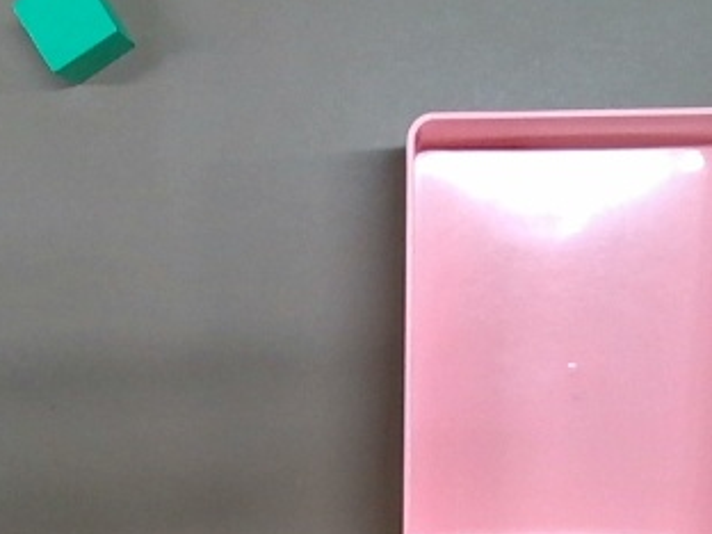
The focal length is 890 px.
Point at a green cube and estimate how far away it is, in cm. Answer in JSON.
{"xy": [65, 12], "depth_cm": 53.9}
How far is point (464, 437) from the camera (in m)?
0.63
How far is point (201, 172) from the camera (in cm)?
60.1
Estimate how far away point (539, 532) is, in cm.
63.8
